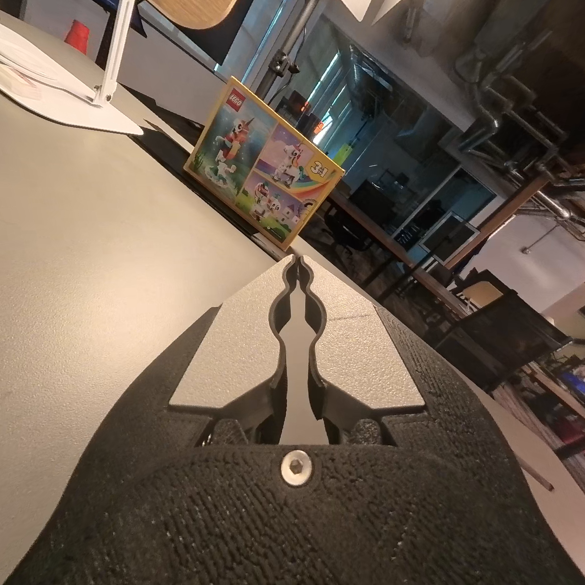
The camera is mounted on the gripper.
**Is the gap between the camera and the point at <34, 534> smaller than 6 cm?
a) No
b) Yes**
a

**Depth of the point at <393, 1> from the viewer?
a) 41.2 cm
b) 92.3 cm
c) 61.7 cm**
a

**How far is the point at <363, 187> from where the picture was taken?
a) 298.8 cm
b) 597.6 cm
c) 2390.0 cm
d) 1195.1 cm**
a

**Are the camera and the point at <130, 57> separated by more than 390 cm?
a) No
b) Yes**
a

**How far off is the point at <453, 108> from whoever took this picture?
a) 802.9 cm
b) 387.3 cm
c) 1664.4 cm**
b

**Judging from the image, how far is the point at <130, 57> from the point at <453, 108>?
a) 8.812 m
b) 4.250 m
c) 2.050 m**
b

